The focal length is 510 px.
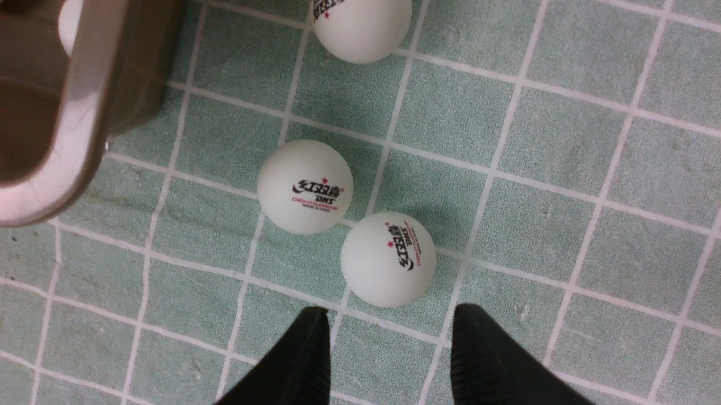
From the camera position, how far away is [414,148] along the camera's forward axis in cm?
23.0

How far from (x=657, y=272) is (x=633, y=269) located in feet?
0.03

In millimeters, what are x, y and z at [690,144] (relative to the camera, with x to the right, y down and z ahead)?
(134, -28, 216)

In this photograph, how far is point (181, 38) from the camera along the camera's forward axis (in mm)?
237

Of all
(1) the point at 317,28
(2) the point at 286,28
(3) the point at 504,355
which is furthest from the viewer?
(2) the point at 286,28

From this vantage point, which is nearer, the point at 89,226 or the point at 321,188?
the point at 321,188

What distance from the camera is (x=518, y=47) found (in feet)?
0.72

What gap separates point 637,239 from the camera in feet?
0.73

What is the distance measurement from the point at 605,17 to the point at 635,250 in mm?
100

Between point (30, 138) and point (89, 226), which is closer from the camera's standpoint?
point (30, 138)

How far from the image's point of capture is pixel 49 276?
0.26m

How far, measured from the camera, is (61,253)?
0.848 feet

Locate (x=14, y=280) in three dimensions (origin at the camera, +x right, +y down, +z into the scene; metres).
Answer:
(-0.184, 0.036, 0.264)

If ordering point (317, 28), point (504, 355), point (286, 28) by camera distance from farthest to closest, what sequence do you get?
point (286, 28), point (317, 28), point (504, 355)

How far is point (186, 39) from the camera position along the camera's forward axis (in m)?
0.24

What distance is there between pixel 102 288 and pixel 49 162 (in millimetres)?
124

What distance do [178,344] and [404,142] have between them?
150 mm

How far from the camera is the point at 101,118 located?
15.2 cm

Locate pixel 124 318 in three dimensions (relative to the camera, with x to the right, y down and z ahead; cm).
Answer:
(-12.4, 5.4, 25.9)

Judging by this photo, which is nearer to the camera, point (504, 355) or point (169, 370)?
point (504, 355)

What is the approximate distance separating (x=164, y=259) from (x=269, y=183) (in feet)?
0.28

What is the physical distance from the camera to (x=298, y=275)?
9.60 inches

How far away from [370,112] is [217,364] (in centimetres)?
14.5
